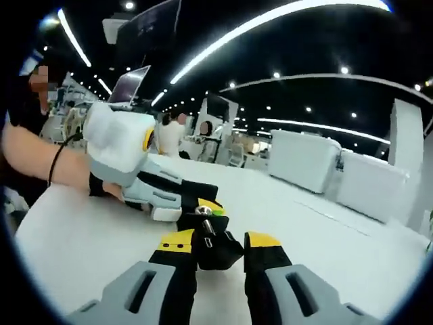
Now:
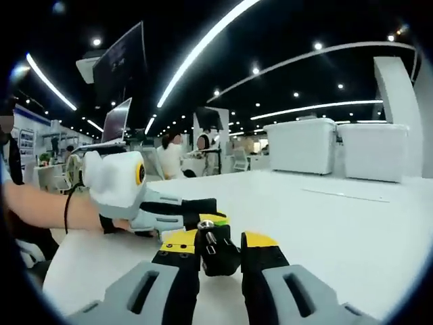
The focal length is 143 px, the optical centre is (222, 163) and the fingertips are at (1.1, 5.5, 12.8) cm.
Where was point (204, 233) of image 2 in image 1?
[201, 220]
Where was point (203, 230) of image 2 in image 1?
[201, 216]
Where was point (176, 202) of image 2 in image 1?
[176, 180]
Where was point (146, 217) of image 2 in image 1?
[142, 187]
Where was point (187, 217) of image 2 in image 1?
[186, 198]
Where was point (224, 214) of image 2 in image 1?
[220, 204]
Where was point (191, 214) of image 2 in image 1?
[189, 197]
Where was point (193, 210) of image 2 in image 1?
[192, 192]
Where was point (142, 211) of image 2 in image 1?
[139, 181]
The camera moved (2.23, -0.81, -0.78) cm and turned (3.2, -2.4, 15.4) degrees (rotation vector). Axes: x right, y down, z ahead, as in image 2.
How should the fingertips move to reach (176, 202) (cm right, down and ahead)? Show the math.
In image 1: (176, 180)
Lens distortion: too large to triangulate
Depth ≈ 18.9 cm
Right of the camera ≈ -6.5 cm
Down from the camera ≈ 5.6 cm
From the fingertips = (right, down, depth) − fingertips = (-6.5, 5.6, 18.9) − (1.1, 5.5, 12.8) = (-7.6, 0.1, 6.1) cm
Between the fingers? no
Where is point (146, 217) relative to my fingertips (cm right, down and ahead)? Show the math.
In image 1: (142, 187)
Lens distortion: too large to triangulate
Depth ≈ 13.9 cm
Right of the camera ≈ -8.8 cm
Down from the camera ≈ 6.2 cm
From the fingertips = (right, down, depth) − fingertips = (-8.8, 6.2, 13.9) − (1.1, 5.5, 12.8) = (-9.9, 0.7, 1.1) cm
Between the fingers? no
